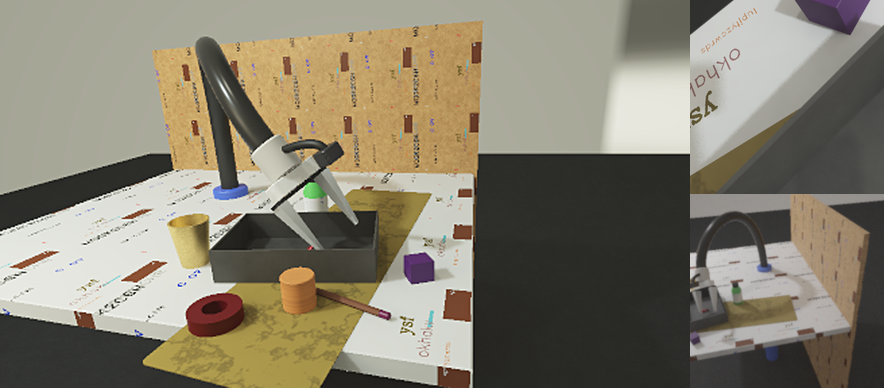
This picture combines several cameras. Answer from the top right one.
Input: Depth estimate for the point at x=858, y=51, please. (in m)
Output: 0.123 m
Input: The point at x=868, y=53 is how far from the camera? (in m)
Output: 0.124 m
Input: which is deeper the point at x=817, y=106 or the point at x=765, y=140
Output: the point at x=765, y=140
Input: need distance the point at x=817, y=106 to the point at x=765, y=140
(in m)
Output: 0.072 m
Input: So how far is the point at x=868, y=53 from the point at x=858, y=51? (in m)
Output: 0.005 m
